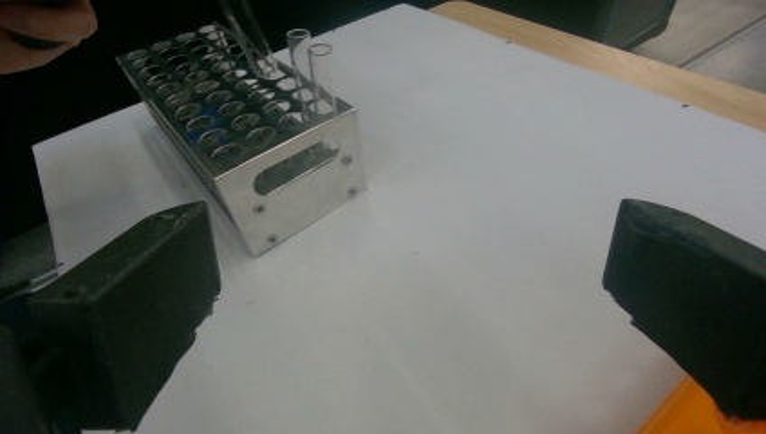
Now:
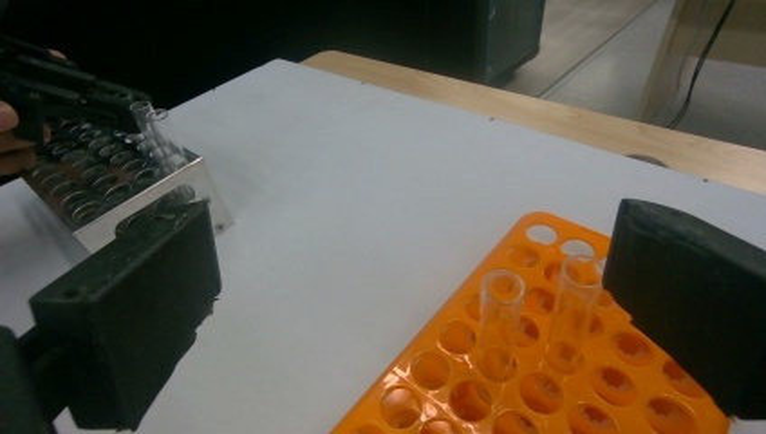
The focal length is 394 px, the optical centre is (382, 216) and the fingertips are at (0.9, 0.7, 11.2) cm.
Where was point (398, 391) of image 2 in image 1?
out of view
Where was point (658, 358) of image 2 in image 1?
out of view
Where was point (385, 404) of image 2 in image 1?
out of view
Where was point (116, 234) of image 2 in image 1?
[254, 185]
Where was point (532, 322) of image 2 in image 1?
out of view
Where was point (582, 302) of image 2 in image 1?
out of view
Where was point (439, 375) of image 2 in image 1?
out of view
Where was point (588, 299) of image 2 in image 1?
out of view
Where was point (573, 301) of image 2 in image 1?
out of view
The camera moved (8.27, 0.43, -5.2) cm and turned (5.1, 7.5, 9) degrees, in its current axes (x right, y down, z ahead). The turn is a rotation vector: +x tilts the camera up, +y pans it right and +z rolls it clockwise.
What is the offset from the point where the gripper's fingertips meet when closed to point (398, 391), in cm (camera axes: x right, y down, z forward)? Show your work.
Same point in image 1: out of view, so can't triangulate
Estimated depth ≈ 18.3 cm
Right of the camera = (x − centre x) × depth / focal length = (398 − 382) × 18.3 / 394 = 0.7 cm
Down from the camera = (y − centre y) × depth / focal length = (391 − 216) × 18.3 / 394 = 8.1 cm
Offset = (right, down, depth) − fingertips = (0.7, 8.1, 18.3) − (0.9, 0.7, 11.2) = (-0.2, 7.4, 7.1) cm
Between the fingers? no
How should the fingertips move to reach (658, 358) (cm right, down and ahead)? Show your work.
Same point in image 1: out of view, so can't triangulate
Estimated depth ≈ 17.8 cm
Right of the camera ≈ 12.6 cm
Down from the camera ≈ 6.5 cm
Offset = (right, down, depth) − fingertips = (12.6, 6.5, 17.8) − (0.9, 0.7, 11.2) = (11.7, 5.8, 6.6) cm
Between the fingers? no
